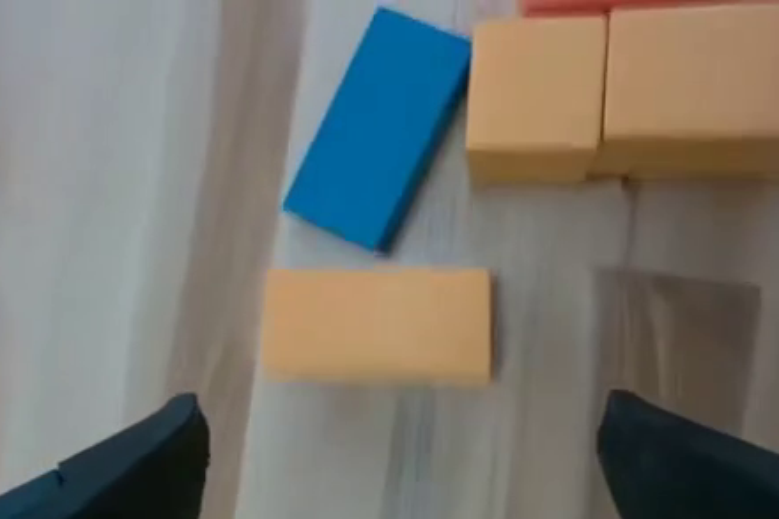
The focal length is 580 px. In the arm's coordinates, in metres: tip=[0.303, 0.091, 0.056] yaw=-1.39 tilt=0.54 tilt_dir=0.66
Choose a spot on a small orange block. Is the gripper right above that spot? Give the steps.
Small orange block: at (379, 323)
Spot straight below the gripper: (436, 415)
Offset right in the image ≈ -0.009 m
Offset up in the image ≈ 0.022 m
Image right, in the arm's axes = (cos(yaw), sin(yaw)) = (cos(-1.39), sin(-1.39)) = (0.180, -0.984)
Image up, in the arm's axes = (-sin(yaw), cos(yaw)) = (0.984, 0.180)
Move = offset right × image right + offset up × image up = -0.009 × (0.180, -0.984) + 0.022 × (0.984, 0.180) = (0.020, 0.013) m
Goal = tip + move = (0.303, 0.091) + (0.020, 0.013) = (0.323, 0.104) m
Length of the move = √(0.020² + 0.013²) = 0.024 m
Lined up (within 0.02 m)? 0.024 ≥ 0.02, so no
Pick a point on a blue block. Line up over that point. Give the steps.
Blue block: at (379, 128)
Spot straight below the gripper: (436, 415)
Offset right in the image ≈ -0.009 m
Offset up in the image ≈ 0.072 m
Image right, in the arm's axes = (cos(yaw), sin(yaw)) = (cos(-1.39), sin(-1.39)) = (0.180, -0.984)
Image up, in the arm's axes = (-sin(yaw), cos(yaw)) = (0.984, 0.180)
Move = offset right × image right + offset up × image up = -0.009 × (0.180, -0.984) + 0.072 × (0.984, 0.180) = (0.069, 0.022) m
Goal = tip + move = (0.303, 0.091) + (0.069, 0.022) = (0.372, 0.113) m
Length of the move = √(0.069² + 0.022²) = 0.072 m
Lined up to begin with (within 0.02 m)? 0.072 ≥ 0.02, so no
